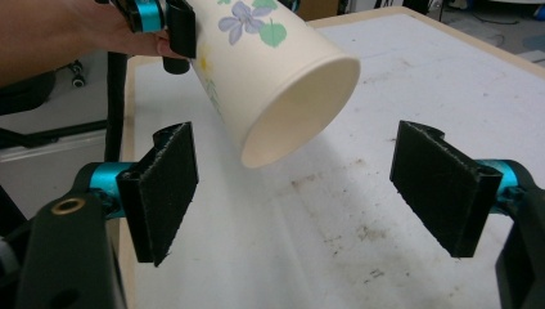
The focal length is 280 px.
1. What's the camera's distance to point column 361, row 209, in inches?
About 9 inches from the camera.
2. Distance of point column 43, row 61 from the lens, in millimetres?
Point column 43, row 61 sits about 263 millimetres away.
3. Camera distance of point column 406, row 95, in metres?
Estimated at 0.35 metres.
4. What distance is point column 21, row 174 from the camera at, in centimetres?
About 122 centimetres.
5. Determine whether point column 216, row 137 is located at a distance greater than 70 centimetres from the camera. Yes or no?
no
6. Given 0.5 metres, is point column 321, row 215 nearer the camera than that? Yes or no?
yes
